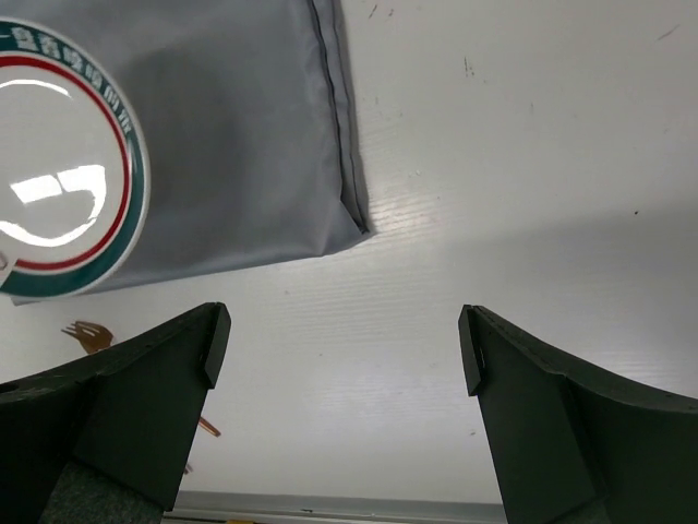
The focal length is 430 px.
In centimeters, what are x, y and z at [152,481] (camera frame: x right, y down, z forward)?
(-5.0, 5.4, 10.2)

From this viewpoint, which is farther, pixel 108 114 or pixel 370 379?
pixel 370 379

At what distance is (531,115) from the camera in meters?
0.297

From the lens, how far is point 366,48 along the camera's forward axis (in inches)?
12.99

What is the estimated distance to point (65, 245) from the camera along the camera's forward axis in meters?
0.329

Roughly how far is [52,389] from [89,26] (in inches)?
18.48

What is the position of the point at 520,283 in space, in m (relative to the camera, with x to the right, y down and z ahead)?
(0.119, 0.018, 0.313)

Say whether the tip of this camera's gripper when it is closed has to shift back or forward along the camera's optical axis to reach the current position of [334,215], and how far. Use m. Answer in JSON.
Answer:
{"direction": "forward", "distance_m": 0.187}

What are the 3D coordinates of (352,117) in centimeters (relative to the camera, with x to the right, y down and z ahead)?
(-0.5, -11.3, 34.0)

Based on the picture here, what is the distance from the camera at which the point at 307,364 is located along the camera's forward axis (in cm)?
38.4

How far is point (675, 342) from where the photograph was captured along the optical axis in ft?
0.933

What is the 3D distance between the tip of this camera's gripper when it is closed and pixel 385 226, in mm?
201

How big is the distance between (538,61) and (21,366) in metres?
0.650

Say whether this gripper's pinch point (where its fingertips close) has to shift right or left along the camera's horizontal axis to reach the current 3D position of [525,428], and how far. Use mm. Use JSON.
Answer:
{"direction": "right", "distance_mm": 44}

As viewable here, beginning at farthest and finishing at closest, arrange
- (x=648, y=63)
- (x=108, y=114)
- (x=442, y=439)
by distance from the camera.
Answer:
(x=442, y=439) > (x=108, y=114) > (x=648, y=63)

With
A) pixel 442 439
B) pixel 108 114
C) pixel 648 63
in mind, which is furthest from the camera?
pixel 442 439

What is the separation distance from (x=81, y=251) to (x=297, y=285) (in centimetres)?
17.0

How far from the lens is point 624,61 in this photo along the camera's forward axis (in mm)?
274

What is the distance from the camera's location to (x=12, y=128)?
316 mm

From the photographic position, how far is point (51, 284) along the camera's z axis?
325mm

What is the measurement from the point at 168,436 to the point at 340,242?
0.805 ft

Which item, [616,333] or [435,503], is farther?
[435,503]

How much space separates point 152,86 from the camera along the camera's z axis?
1.314 ft

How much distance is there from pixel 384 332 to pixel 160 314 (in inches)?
9.39

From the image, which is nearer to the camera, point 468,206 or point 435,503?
point 468,206

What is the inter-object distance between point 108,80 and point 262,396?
29.0 cm

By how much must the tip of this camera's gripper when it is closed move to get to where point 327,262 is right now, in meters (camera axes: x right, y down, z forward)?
(-0.020, -0.016, 0.215)
